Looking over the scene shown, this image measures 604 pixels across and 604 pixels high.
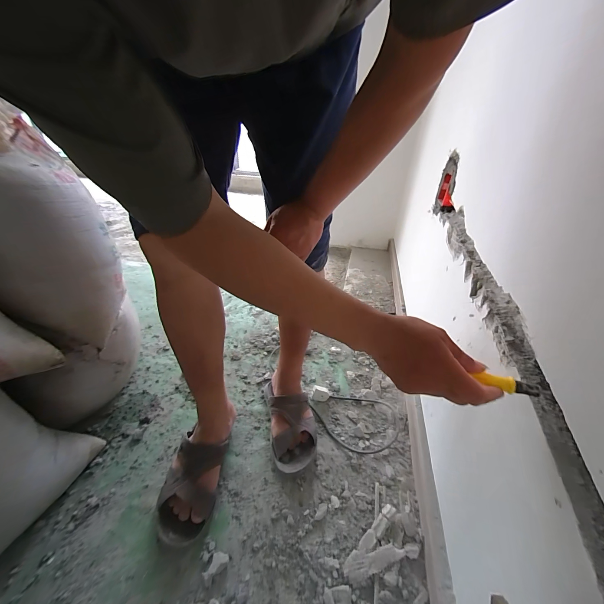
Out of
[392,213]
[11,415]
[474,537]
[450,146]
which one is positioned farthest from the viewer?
[392,213]

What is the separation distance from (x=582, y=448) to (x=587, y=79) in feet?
1.342

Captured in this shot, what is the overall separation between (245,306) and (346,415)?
0.622m

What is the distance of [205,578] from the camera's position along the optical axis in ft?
1.457

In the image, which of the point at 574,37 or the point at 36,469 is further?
the point at 36,469

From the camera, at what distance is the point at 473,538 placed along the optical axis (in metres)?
0.366

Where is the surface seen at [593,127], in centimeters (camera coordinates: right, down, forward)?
(34.8, -20.8, 32.2)

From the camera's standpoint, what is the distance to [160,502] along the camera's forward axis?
518 mm

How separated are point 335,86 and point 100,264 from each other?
21.68 inches

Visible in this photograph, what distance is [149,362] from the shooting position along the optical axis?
897mm

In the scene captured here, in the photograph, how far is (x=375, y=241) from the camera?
67.48 inches

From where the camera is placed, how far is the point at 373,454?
2.051 feet

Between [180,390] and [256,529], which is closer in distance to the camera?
[256,529]

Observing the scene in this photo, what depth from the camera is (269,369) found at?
84.4 cm

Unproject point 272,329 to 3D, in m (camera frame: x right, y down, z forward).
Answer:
(-0.111, 0.101, 1.005)

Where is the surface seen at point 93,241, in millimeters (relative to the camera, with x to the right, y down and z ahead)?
(-418, -122, 541)

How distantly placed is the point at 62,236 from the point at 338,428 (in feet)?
2.321

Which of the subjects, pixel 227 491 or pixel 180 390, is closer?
pixel 227 491

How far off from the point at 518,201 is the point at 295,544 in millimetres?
692

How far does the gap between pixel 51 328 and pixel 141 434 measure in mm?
319

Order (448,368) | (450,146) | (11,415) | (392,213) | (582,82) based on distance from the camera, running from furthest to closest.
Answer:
(392,213) > (450,146) > (11,415) > (582,82) > (448,368)

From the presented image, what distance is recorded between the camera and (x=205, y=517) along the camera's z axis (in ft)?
1.643

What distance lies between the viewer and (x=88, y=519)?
0.511 meters
